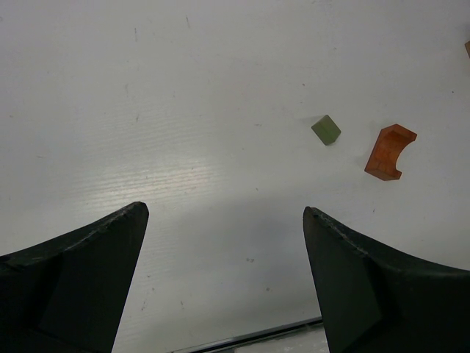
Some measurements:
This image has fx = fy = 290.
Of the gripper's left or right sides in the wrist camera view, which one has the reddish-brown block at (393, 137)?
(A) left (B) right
B
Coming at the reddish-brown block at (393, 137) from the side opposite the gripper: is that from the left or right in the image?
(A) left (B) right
B
